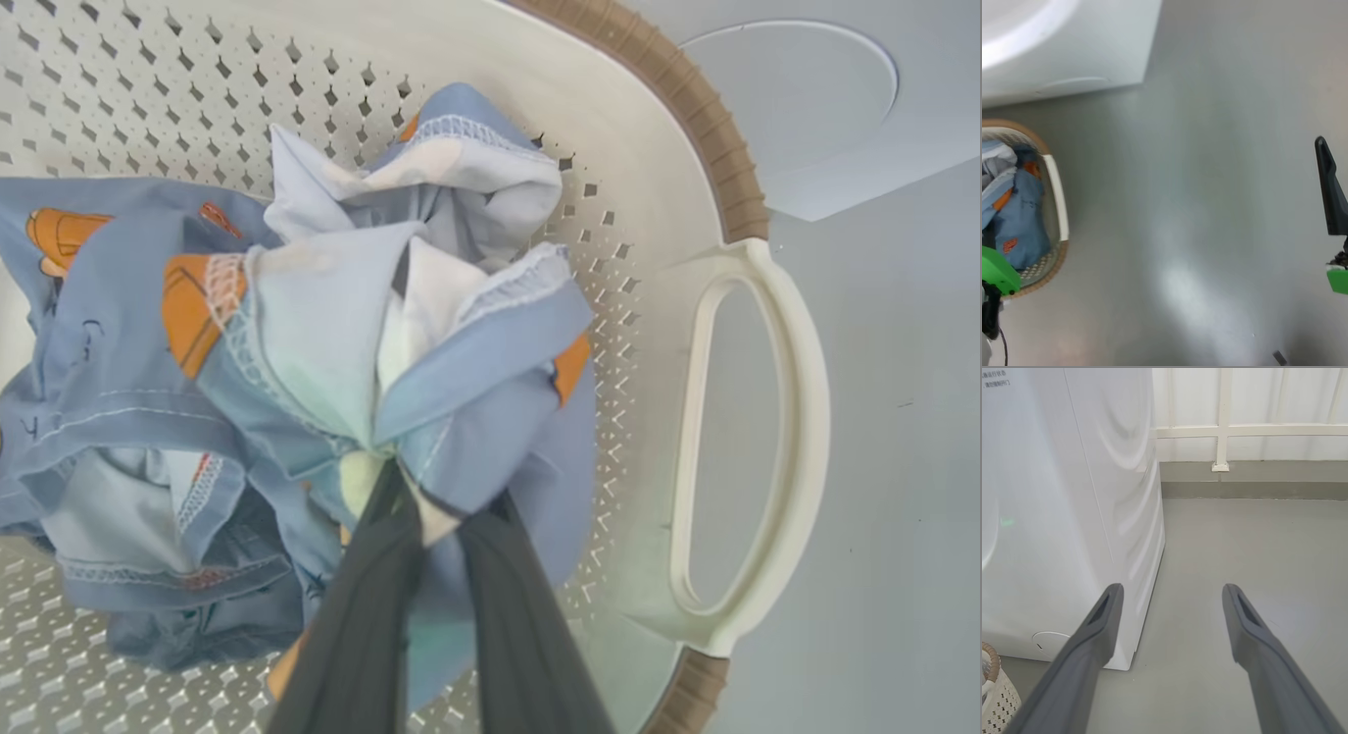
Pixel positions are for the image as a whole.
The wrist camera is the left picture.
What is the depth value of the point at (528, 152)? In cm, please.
Approximately 13.4cm.
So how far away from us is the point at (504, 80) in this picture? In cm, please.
14.2cm or so.
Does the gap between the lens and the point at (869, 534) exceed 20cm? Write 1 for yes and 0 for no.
1
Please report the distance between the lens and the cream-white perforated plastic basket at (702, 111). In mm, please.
Looks like 127mm.
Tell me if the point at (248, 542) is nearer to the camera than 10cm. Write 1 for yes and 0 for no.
0
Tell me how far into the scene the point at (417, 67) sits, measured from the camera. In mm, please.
Close to 143mm.
